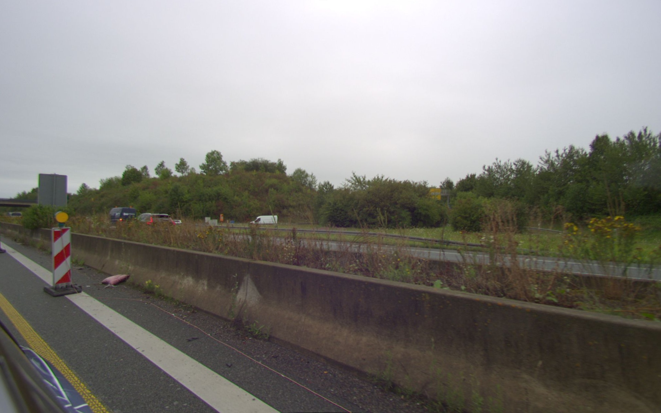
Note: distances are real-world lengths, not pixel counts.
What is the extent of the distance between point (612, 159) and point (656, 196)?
601cm

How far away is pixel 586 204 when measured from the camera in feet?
147

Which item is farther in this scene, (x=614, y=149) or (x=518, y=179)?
(x=518, y=179)

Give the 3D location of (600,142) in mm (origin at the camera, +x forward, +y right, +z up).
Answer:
(47972, 38483, 8512)

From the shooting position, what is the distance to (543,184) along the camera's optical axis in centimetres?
5462

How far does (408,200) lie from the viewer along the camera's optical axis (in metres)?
41.4

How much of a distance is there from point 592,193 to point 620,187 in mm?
2814

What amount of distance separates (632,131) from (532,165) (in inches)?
892

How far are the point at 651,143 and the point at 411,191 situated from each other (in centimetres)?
2768

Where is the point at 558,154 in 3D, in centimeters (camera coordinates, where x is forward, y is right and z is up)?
(5258, 3564, 762)

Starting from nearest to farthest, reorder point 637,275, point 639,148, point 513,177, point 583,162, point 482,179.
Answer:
point 637,275, point 639,148, point 583,162, point 513,177, point 482,179

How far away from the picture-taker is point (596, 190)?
139ft

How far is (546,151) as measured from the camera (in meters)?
53.9

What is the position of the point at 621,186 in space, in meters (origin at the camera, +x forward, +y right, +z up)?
(43.17, 37.26, 2.35)

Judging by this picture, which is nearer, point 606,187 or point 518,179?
point 606,187

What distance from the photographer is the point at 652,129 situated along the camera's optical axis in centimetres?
4165

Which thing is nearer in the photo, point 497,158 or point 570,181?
point 570,181

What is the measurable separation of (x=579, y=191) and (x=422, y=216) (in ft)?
72.1

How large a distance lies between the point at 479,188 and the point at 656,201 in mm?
36136

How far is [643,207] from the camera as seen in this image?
39.3 meters

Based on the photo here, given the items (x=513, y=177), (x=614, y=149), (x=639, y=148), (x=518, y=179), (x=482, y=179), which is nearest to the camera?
(x=639, y=148)

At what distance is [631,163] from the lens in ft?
133

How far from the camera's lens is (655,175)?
38242 mm
